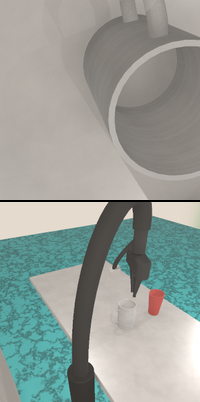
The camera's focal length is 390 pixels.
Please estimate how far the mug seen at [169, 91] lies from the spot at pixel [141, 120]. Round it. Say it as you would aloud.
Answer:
Four centimetres
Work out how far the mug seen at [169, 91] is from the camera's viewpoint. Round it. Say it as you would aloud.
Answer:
Thirty centimetres
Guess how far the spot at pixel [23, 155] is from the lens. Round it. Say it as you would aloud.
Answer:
Thirty-one centimetres
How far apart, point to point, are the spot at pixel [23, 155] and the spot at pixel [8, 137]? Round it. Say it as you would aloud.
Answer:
Two centimetres
